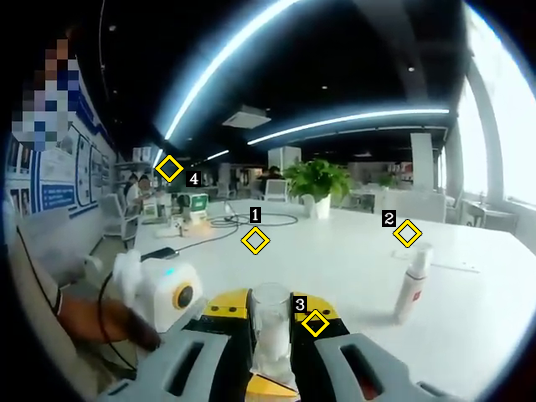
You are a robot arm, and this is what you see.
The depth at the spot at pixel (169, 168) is 4.744 m.
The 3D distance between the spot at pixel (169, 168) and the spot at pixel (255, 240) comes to 5.403 m.
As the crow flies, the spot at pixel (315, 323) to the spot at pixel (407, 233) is 0.731 m.
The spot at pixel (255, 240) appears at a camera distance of 0.603 m.
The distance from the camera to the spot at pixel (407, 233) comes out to 0.577 m.
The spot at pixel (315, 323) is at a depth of 0.071 m.
